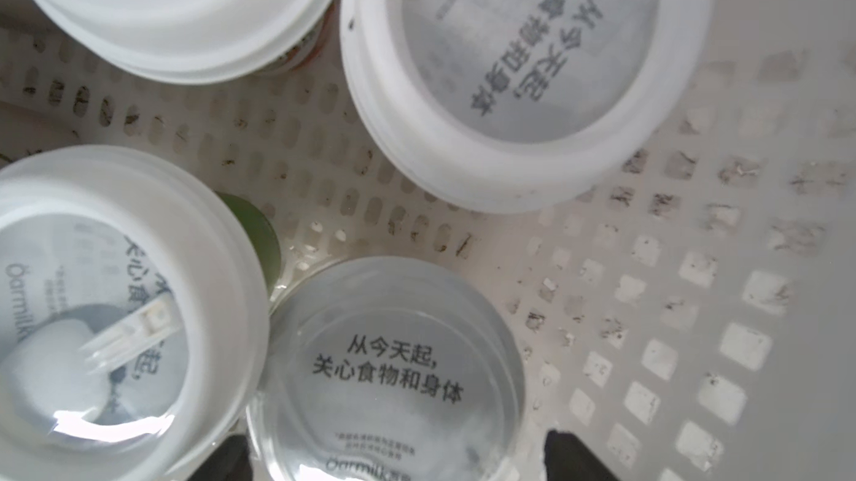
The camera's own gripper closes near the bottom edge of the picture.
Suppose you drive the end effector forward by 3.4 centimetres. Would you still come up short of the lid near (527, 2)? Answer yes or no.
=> no
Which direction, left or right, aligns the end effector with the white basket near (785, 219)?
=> Right, I think.
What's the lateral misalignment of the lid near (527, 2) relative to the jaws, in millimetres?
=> 23 millimetres to the right to line up with the lid near (527, 2).
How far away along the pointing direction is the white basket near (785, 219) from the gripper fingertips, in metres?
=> 0.007 metres in the pointing direction.
